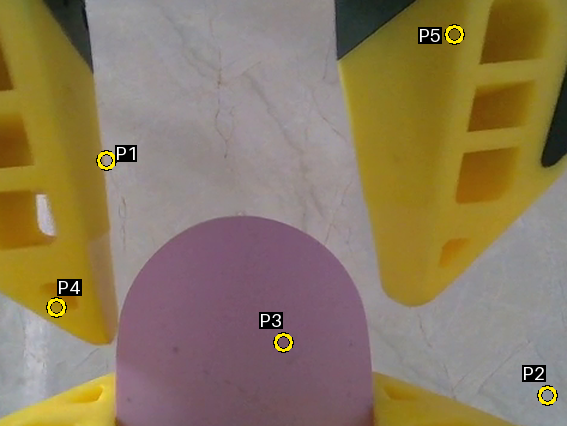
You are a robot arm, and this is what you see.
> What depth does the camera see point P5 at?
~2.9 in
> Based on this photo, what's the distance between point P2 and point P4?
~11.2 in
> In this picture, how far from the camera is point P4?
~2.9 in
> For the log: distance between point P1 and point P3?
~9.4 in
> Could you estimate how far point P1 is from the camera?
~11.0 in
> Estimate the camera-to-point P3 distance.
~2.8 in
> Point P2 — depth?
~10.8 in
